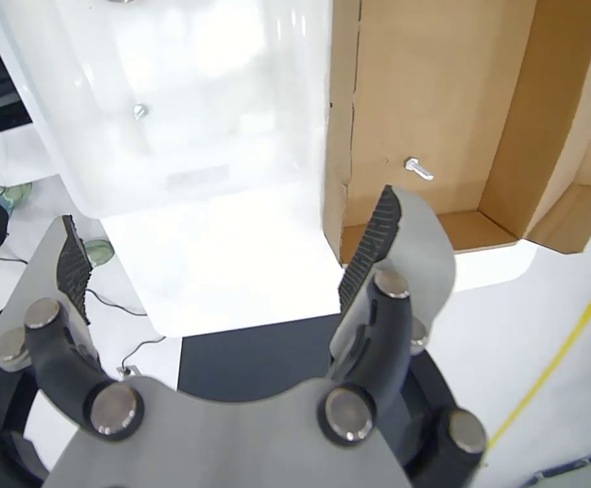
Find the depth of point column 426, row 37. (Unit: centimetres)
28.7
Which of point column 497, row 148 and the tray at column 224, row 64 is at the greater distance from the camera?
point column 497, row 148
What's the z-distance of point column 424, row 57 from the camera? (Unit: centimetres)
29.9
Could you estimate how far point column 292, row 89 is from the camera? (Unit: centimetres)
29.2
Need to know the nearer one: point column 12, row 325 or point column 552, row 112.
point column 12, row 325
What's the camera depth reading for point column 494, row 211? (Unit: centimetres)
41.7
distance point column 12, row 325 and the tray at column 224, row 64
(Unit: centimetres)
27.0
